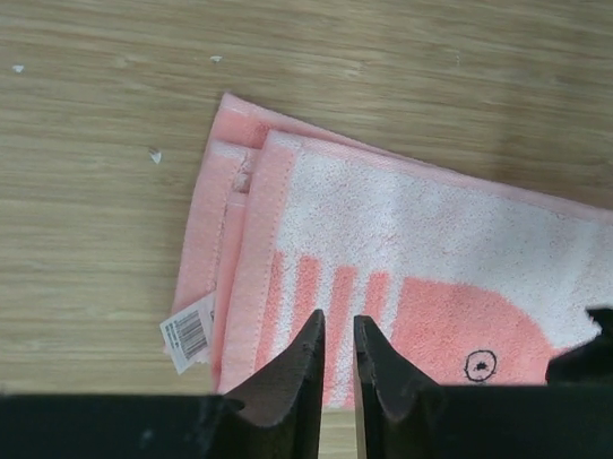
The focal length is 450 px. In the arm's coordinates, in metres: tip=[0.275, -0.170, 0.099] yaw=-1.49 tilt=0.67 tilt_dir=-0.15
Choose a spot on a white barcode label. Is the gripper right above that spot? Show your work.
White barcode label: pixel (186, 330)
Where the gripper would land: (315, 274)
Offset right in the picture ~ -0.063 m
Offset up in the picture ~ -0.024 m
Picture right, in the arm's axes = (cos(yaw), sin(yaw)) = (cos(-1.49), sin(-1.49)) = (0.081, -0.997)
Picture up, in the arm's axes = (-sin(yaw), cos(yaw)) = (0.997, 0.081)
Move = offset right * picture right + offset up * picture up = -0.063 * (0.081, -0.997) + (-0.024) * (0.997, 0.081) = (-0.029, 0.061) m
New position = tip + move = (0.275, -0.170) + (-0.029, 0.061) = (0.246, -0.109) m
Length of the move = sqrt((-0.029)**2 + 0.061**2) = 0.068 m
Lined up (within 0.02 m)? 0.068 >= 0.02, so no
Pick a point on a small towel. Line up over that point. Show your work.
Small towel: pixel (480, 274)
Where the gripper would land: (315, 274)
Offset right in the picture ~ 0.088 m
Offset up in the picture ~ -0.003 m
Picture right, in the arm's axes = (cos(yaw), sin(yaw)) = (cos(-1.49), sin(-1.49)) = (0.081, -0.997)
Picture up, in the arm's axes = (-sin(yaw), cos(yaw)) = (0.997, 0.081)
Move = offset right * picture right + offset up * picture up = 0.088 * (0.081, -0.997) + (-0.003) * (0.997, 0.081) = (0.004, -0.088) m
New position = tip + move = (0.275, -0.170) + (0.004, -0.088) = (0.279, -0.258) m
Length of the move = sqrt(0.004**2 + (-0.088)**2) = 0.088 m
Already lined up (within 0.02 m)? 0.088 >= 0.02, so no
